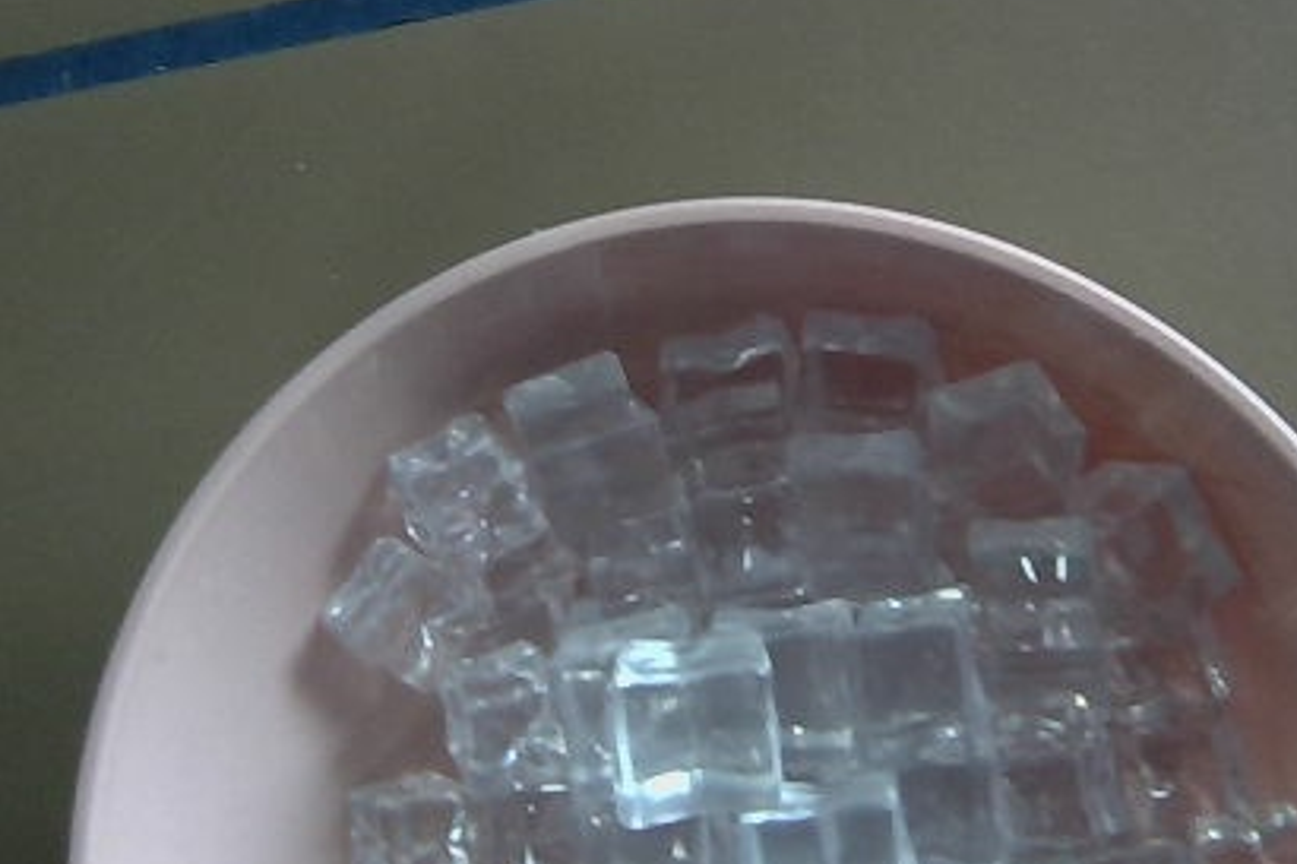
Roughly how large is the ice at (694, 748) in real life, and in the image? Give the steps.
Physical size ≈ 2.8 cm
Edges: (684, 642), (701, 812)
Size in pixels = sqrt((701 - 684)^2 + (812 - 642)^2) = 171 px
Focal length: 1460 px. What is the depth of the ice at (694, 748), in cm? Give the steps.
Distance = focal length * physical size / size in pixels = 1460 * 2.8 / 171 = 23.9 cm
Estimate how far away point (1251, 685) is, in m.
0.251
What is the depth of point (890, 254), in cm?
21.3
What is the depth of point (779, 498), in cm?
25.1
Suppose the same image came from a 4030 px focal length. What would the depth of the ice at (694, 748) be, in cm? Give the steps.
Distance = focal length * physical size / size in pixels = 4030 * 2.8 / 171 = 66.0 cm
